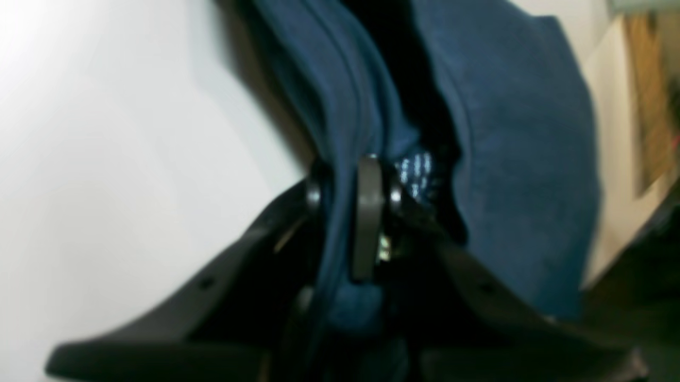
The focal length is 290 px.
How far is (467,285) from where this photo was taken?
64 millimetres

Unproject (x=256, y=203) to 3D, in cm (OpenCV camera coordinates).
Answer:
(-3.4, 0.4, 11.1)

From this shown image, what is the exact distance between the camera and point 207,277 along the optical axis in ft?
0.214

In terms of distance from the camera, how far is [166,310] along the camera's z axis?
0.056 m

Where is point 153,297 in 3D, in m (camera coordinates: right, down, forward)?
(-0.062, 0.033, 0.092)

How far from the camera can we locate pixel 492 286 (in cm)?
6.3

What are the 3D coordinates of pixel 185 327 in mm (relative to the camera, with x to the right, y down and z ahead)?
(-29, 24, 52)

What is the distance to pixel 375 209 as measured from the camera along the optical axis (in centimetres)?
9.3

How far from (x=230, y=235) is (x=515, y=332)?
9.0cm

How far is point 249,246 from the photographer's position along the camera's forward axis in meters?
0.074

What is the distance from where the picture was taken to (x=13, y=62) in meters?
0.073

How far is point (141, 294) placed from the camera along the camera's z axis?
0.090 metres

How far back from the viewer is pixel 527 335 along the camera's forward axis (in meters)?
0.051
